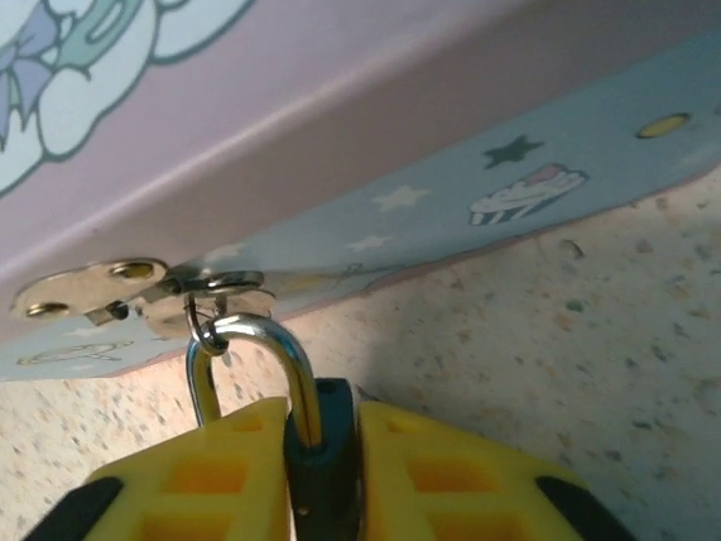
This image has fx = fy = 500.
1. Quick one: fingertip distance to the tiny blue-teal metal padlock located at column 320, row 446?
0.6 in
